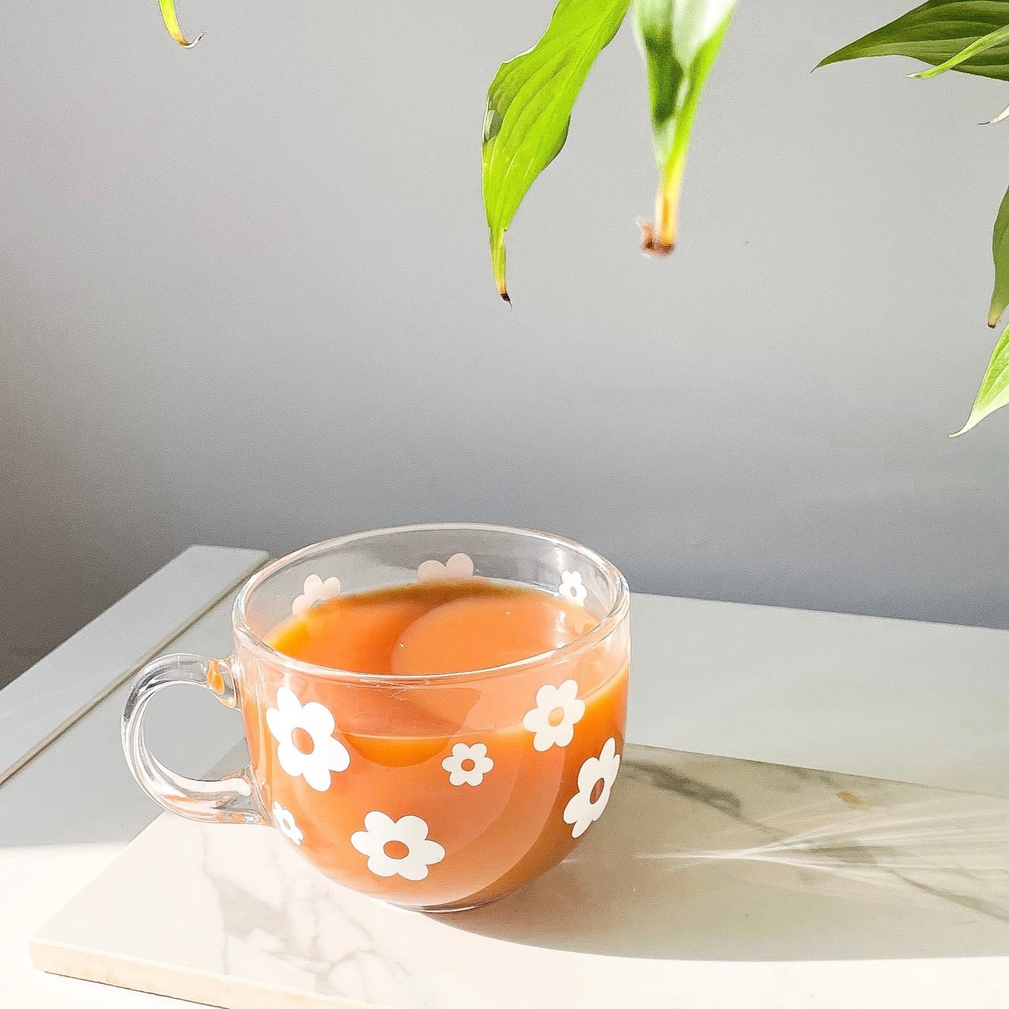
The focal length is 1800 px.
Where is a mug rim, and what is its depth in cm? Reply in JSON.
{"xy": [470, 673], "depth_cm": 44.6}
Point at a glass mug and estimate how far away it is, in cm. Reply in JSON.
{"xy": [413, 738], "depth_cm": 44.7}
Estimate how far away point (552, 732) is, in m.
0.457
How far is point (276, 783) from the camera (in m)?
0.474
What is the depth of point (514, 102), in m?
0.380
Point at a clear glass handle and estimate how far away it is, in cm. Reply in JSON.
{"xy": [177, 785], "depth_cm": 50.0}
